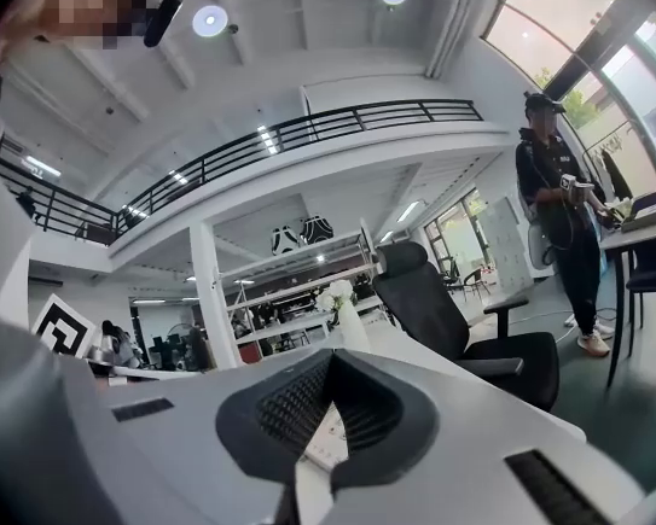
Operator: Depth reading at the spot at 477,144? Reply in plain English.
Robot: In this image, the depth of the spot at 477,144 is roughly 6.5 ft.
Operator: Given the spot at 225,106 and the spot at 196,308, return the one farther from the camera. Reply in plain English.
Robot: Of the spot at 225,106 and the spot at 196,308, the more remote from the camera is the spot at 196,308.
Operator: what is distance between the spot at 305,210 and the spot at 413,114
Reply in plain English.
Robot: The distance separating the spot at 305,210 and the spot at 413,114 is roughly 8.6 ft.
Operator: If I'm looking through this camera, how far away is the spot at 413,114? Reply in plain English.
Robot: The scene depth at the spot at 413,114 is 7.7 ft.
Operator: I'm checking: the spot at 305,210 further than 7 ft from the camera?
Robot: Yep.
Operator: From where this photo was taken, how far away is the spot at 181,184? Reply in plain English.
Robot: The spot at 181,184 appears at a camera distance of 8.4 ft.
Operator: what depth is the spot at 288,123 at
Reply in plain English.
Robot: The spot at 288,123 is at a depth of 7.9 ft.
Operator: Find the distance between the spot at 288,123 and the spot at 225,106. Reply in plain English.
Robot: The Euclidean distance from the spot at 288,123 to the spot at 225,106 measures 9.2 ft.
